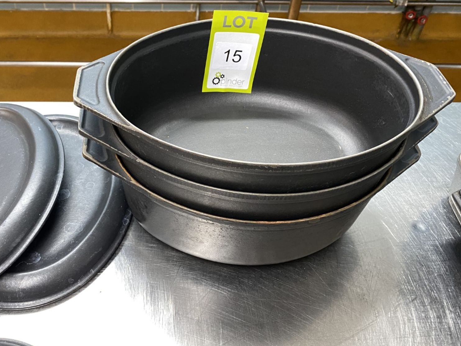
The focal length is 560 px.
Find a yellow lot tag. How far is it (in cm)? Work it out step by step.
Location: (234, 51)
Edges: (221, 91), (246, 11)
Span in pixels = √((246 − 221)² + (91 − 11)²) = 84 px
Real span ≈ 9.9 cm
Distance = focal length × real span ÷ span in pixels = 560 × 9.9 ÷ 84 = 66.0 cm
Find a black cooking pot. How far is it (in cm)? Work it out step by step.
Location: (267, 126)
Edges: (74, 99), (445, 105)
Span in pixels = √((445 − 74)² + (105 − 99)²) = 371 px
Real span ≈ 43.2 cm
Distance = focal length × real span ÷ span in pixels = 560 × 43.2 ÷ 371 = 65.2 cm
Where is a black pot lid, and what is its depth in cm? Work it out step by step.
Location: (67, 233)
Edges: (22, 308), (100, 169)
Span in pixels = √((100 − 22)² + (308 − 169)²) = 159 px
Real span ≈ 16.4 cm
Distance = focal length × real span ÷ span in pixels = 560 × 16.4 ÷ 159 = 57.8 cm
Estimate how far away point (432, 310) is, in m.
0.56
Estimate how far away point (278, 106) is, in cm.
72.1
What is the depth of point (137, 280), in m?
0.58
